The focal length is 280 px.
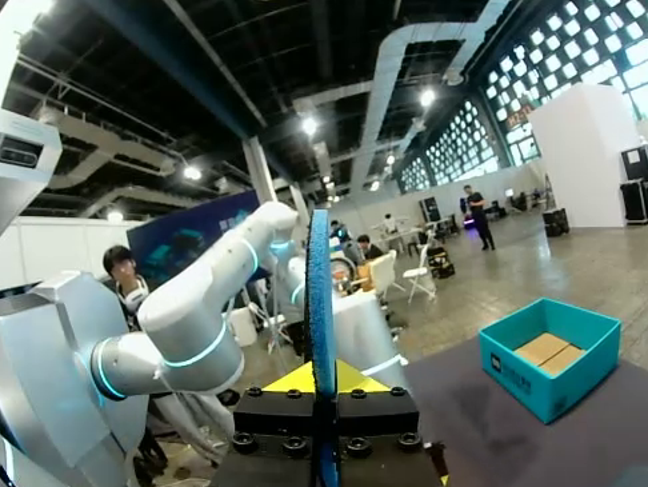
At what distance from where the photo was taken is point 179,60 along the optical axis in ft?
10.318

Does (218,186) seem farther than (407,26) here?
Yes

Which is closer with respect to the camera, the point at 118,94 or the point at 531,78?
the point at 118,94

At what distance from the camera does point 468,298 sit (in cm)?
334.9

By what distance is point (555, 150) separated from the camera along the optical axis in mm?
3847

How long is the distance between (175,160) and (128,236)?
4764 mm

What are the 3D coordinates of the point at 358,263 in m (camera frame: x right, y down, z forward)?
(0.420, 0.246, 3.451)

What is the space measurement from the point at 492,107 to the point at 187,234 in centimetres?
813.4

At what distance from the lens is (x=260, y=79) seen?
473.0cm

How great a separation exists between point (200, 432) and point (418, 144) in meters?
8.038

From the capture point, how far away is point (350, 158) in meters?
7.035

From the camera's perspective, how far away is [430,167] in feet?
23.977

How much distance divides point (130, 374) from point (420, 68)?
7232 millimetres

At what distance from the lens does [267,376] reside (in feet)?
10.040

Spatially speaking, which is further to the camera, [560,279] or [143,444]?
[560,279]

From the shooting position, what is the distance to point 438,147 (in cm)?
740.8

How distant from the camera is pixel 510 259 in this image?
4139 millimetres

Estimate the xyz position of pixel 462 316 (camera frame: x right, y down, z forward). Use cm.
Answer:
(160.2, 83.5, 290.2)

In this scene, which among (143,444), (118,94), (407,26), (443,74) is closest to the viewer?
(143,444)

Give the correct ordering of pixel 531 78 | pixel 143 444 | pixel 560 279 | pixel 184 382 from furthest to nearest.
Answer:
pixel 531 78, pixel 560 279, pixel 143 444, pixel 184 382

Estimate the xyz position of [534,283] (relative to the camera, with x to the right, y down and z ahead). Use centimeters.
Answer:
(267.8, 47.1, 282.9)

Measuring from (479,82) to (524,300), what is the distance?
6535 mm

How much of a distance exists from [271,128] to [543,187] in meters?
6.928
